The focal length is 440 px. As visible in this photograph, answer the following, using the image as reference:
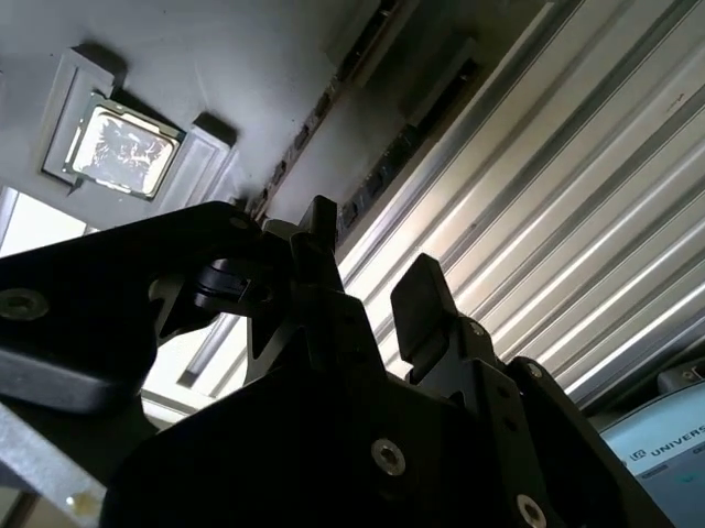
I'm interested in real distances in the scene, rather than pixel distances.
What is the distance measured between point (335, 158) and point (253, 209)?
43mm

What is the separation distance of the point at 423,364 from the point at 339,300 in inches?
1.53

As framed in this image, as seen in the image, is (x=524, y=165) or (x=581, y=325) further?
(x=581, y=325)

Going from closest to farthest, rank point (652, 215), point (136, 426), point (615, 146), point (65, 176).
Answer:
point (136, 426), point (65, 176), point (615, 146), point (652, 215)

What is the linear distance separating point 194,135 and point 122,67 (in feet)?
0.12

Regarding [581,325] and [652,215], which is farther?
[581,325]

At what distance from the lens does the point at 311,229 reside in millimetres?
128

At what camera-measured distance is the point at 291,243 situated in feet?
0.38

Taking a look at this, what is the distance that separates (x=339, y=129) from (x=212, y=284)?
106 mm

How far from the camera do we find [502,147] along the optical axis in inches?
7.82

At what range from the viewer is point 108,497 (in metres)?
0.05

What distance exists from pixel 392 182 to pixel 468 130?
0.156 ft

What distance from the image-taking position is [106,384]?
0.06 m

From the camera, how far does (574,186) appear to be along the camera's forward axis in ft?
0.69

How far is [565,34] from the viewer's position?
17.5 cm

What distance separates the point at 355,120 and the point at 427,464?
0.14 metres

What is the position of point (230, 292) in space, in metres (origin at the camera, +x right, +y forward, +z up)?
(-0.028, 0.102, -0.007)

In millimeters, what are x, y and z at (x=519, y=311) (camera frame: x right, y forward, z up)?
(98, 252, -28)

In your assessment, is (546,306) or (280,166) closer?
(280,166)

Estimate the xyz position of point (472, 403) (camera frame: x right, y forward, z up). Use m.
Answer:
(0.024, 0.088, -0.028)

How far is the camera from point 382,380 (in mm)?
78

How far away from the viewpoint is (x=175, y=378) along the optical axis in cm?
26.4

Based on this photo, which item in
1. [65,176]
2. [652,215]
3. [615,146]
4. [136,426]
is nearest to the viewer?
[136,426]
